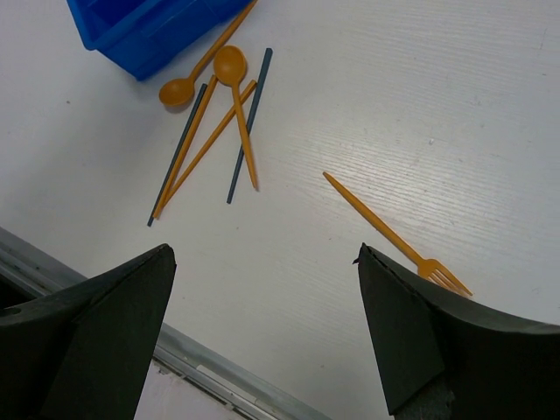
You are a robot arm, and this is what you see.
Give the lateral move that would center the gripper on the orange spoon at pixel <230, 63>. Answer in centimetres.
5.4 cm to the left, roughly.
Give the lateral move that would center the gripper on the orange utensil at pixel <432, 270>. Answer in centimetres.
14.6 cm to the right, roughly.
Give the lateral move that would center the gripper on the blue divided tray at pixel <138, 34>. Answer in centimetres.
15.6 cm to the left, roughly.
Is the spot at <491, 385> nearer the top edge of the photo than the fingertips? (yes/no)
No.
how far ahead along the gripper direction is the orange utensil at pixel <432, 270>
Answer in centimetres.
7.8 cm in the pointing direction.
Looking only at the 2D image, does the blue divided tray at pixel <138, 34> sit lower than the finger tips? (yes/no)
No.
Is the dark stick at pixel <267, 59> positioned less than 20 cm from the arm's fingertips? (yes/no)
no
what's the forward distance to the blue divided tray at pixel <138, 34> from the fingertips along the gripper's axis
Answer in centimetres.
31.9 cm or so.
